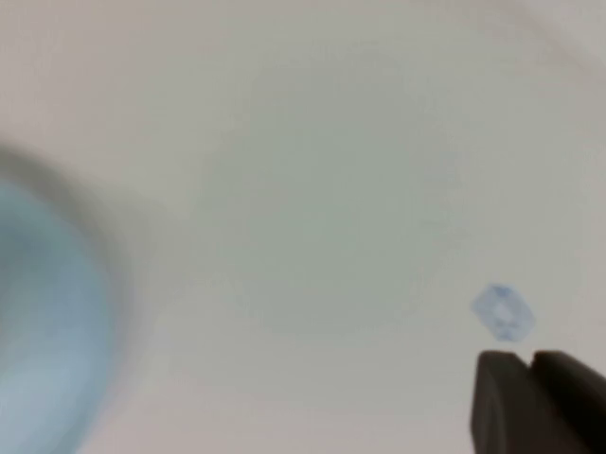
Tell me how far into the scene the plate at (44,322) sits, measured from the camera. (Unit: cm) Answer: 32
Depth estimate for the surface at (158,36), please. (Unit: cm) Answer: 34
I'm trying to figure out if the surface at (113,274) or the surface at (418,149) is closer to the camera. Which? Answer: surface at (113,274)
